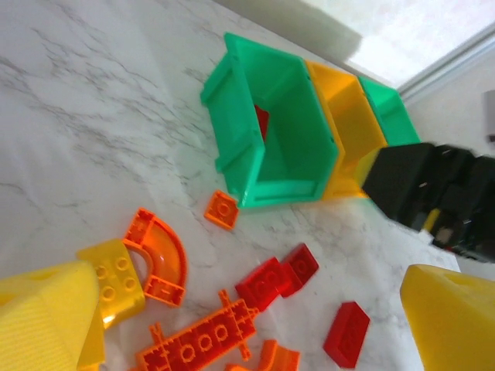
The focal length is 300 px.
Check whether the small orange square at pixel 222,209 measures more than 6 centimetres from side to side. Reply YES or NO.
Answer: NO
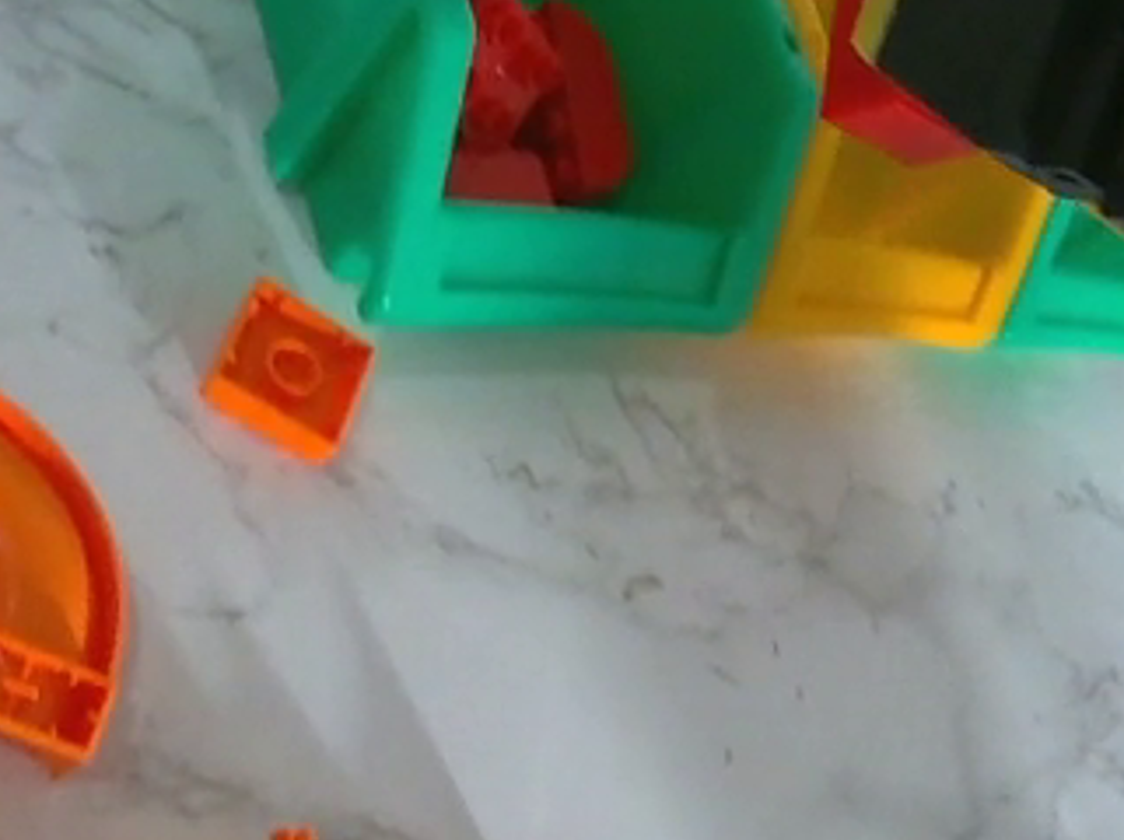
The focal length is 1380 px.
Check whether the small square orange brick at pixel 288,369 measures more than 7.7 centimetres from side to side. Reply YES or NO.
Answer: NO
